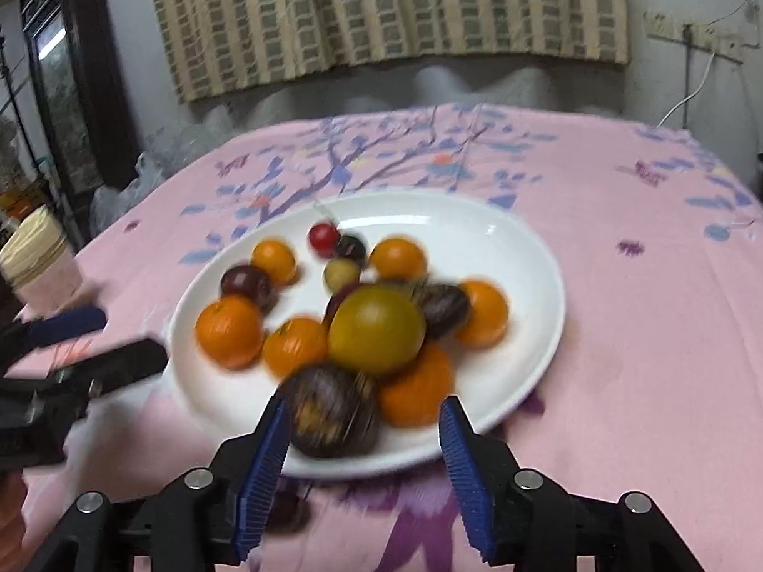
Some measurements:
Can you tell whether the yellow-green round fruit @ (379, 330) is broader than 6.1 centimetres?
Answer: nope
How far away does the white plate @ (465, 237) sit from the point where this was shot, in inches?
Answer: About 11.3 inches from the camera.
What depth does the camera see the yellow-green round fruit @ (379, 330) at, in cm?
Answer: Somewhere near 15.2 centimetres.
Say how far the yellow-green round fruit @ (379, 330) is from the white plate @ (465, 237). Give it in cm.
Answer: 16.6 centimetres or so.
